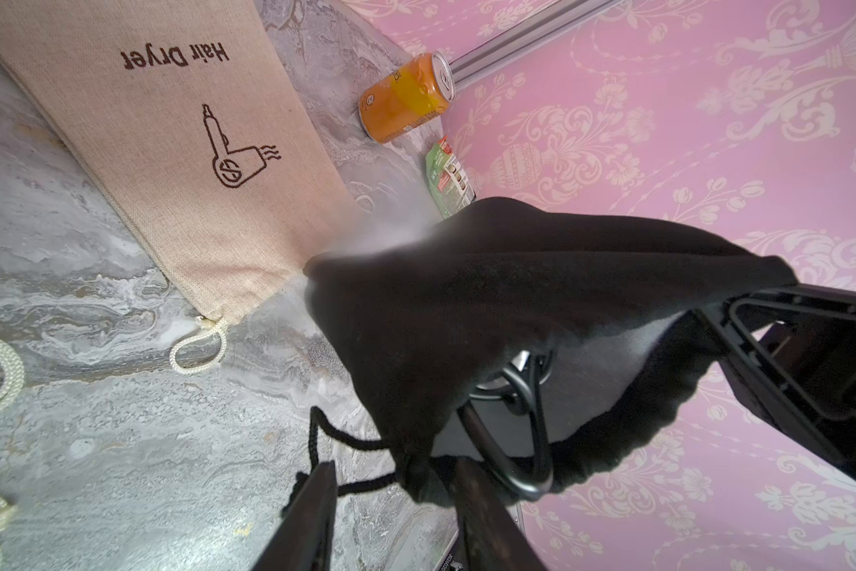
Before approaching the beige pouch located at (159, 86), how far must I move horizontally and vertically to be lined up? -> 17.8 centimetres left; 10.3 centimetres up.
Would moving the gripper 40 centimetres in its pointing direction leave it still before the beige pouch? Yes or no? -> No.
